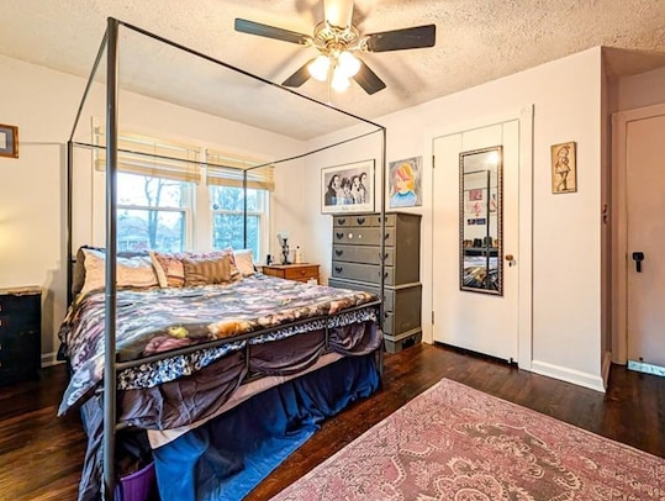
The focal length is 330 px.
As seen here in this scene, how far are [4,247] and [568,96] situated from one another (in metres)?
5.00

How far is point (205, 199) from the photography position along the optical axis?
162 inches

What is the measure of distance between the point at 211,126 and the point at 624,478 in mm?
4743

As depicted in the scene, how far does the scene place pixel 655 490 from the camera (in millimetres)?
1547

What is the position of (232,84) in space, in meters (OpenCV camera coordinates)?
(-1.00, -1.68, 3.28)

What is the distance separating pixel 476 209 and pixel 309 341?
226 cm

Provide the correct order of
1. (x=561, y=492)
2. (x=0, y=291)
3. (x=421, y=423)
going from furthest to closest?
(x=0, y=291)
(x=421, y=423)
(x=561, y=492)

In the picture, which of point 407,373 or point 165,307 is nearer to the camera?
point 165,307

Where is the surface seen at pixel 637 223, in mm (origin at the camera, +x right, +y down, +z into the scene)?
(2859, -254, 2949)

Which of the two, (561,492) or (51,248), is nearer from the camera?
(561,492)

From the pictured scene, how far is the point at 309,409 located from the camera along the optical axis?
2.17 metres

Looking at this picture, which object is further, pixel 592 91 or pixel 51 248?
pixel 51 248

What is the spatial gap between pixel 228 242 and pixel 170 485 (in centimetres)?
322

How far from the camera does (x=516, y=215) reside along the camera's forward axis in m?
3.04

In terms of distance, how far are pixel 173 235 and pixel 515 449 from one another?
380 centimetres

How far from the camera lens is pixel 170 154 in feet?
12.6

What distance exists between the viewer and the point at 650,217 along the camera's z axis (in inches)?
113

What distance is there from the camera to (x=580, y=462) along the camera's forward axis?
175cm

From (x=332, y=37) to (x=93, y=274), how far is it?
2.63 metres

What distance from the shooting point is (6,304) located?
2.73 metres

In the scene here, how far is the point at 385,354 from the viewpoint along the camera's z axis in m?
3.44

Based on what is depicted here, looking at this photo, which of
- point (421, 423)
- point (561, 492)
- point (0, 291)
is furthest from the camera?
point (0, 291)

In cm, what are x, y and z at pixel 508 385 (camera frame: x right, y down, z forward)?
(144, 109, 268)
